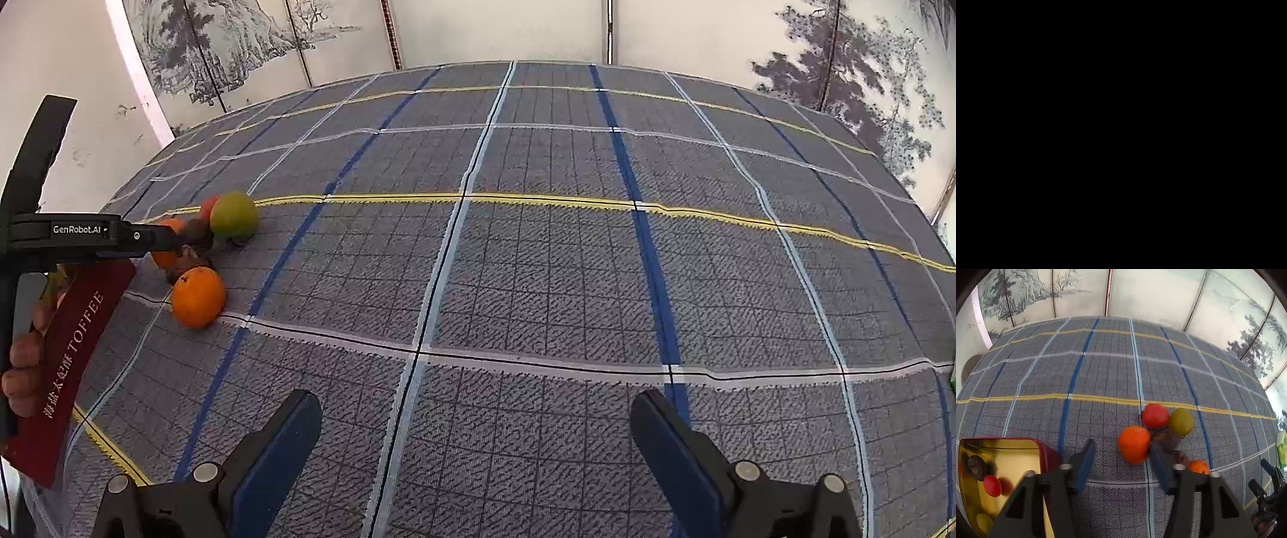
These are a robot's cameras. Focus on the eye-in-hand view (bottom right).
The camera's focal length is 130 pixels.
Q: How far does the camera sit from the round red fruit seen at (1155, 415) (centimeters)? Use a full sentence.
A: The z-distance from the camera to the round red fruit seen at (1155, 415) is 14.5 cm.
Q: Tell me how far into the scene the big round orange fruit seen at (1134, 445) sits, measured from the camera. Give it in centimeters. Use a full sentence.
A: The range from the camera to the big round orange fruit seen at (1134, 445) is 11.5 cm.
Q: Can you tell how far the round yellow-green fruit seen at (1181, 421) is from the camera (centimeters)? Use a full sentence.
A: Measured from the camera, the round yellow-green fruit seen at (1181, 421) is 13.9 cm away.
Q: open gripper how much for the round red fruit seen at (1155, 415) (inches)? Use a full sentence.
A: The real width of the round red fruit seen at (1155, 415) is roughly 1.3 in.
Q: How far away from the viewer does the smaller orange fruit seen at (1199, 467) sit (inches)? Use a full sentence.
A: The range from the camera to the smaller orange fruit seen at (1199, 467) is 4.6 in.
